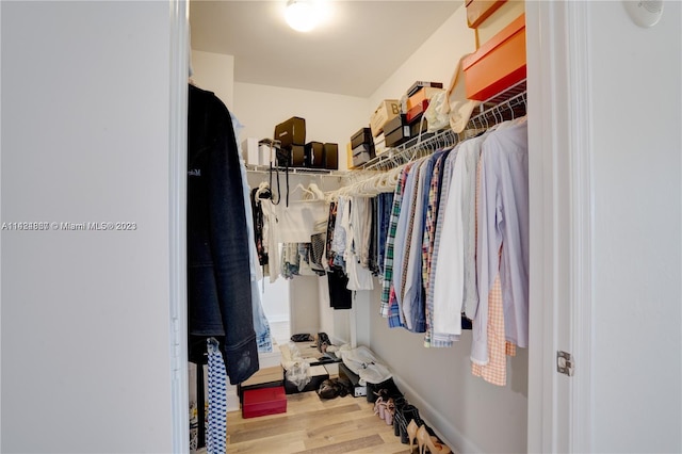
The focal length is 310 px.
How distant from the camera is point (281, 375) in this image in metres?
2.39

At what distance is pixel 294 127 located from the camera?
253cm

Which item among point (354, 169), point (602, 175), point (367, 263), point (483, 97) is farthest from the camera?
point (354, 169)

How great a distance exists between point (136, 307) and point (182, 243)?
0.14 meters

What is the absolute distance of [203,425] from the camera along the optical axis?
5.29 feet

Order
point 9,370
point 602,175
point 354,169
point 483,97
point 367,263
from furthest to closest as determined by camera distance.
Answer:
point 354,169
point 367,263
point 483,97
point 602,175
point 9,370

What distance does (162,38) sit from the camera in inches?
21.0

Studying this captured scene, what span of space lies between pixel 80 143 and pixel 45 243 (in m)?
0.16

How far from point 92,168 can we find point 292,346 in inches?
104

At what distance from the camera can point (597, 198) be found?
73 cm

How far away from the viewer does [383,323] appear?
2.68 m

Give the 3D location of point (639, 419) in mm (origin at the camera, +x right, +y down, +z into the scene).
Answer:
(774, 498, 806)

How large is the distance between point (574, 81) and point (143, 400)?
1.10 meters

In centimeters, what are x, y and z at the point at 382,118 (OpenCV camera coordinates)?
(26, -70, 200)

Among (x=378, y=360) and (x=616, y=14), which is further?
(x=378, y=360)

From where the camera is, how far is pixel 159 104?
1.74ft

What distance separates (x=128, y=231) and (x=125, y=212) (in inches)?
1.2

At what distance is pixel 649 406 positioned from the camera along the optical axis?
2.68 feet

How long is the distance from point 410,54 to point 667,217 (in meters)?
1.96

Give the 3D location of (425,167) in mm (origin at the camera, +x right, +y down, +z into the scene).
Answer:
(343, -239, 1259)

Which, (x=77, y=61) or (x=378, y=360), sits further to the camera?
(x=378, y=360)

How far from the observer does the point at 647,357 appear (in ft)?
2.66

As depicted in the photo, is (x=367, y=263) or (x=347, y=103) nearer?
(x=367, y=263)
